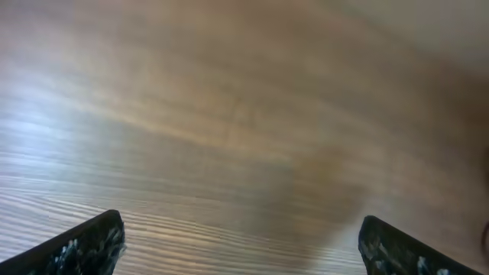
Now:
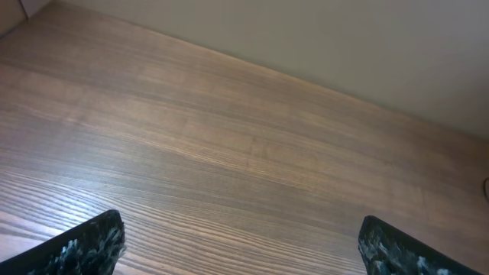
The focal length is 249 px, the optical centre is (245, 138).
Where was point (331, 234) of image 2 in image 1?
[318, 223]
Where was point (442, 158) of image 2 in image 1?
[454, 121]
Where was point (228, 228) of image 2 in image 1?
[197, 225]
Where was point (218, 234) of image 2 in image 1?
[183, 235]
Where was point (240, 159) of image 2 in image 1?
[216, 129]
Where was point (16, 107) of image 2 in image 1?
out of view
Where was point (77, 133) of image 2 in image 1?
out of view
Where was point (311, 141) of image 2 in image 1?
[311, 101]
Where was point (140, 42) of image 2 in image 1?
out of view
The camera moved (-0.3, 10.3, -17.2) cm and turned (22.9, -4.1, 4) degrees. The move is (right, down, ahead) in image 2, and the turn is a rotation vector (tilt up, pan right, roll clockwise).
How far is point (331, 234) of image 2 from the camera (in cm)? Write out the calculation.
Match in image 1: (318, 223)
Lens distortion: small
Without the rotation = (318, 223) rotated by (-22.9, 4.1, -4) degrees = (372, 357)
Shift in y = 357 - 234 = 123 px
Pixels from centre = 357 - 138 = 219 px
Depth = (focal length · move down - pixels from centre · move ahead) / shift = (249 · 10.3 - 219 · (-17.2)) / 123 = (2564.7 - (-3766.8)) / 123 = 6331.5 / 123 = 51.5 cm
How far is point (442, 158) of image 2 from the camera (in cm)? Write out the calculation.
Match in image 1: (454, 121)
Lens distortion: small
Without the rotation = (454, 121) rotated by (-22.9, 4.1, -4) degrees = (499, 209)
Shift in x = 499 - 442 = 57 px
Pixels from centre = 499 - 245 = 254 px
Depth = (focal length · move right - pixels from centre · move ahead) / shift = (249 · (-0.3) - 254 · (-17.2)) / 57 = (-74.7 - (-4368.8)) / 57 = 4294.1 / 57 = 75.3 cm
